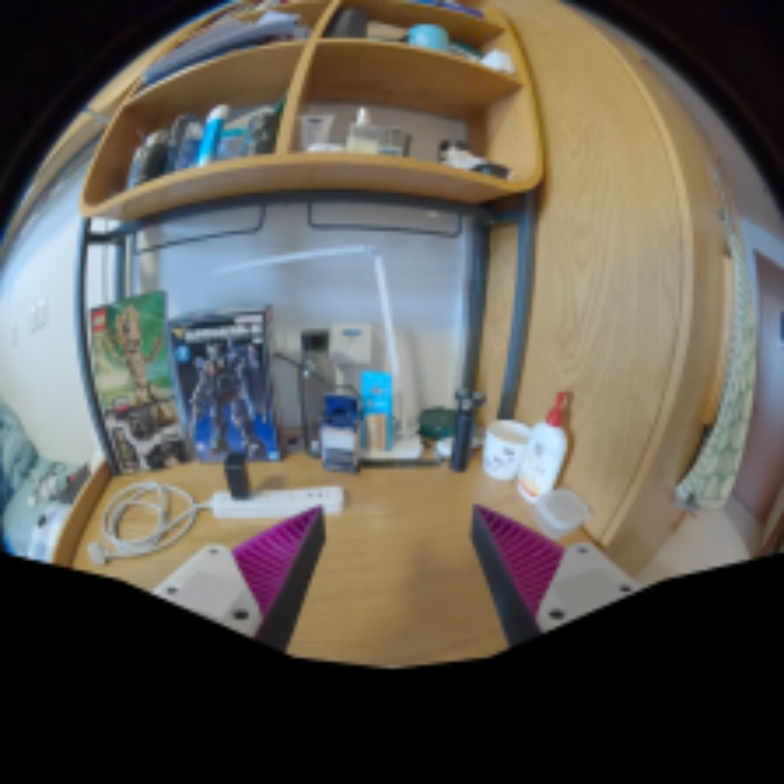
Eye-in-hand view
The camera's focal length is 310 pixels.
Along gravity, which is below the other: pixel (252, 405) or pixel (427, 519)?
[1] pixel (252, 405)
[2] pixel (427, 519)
2

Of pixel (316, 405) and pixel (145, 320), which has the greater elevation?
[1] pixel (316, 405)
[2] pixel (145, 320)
2

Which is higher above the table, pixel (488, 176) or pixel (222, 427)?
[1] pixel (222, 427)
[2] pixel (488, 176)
2

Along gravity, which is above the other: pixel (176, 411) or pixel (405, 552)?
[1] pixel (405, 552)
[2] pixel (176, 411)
2

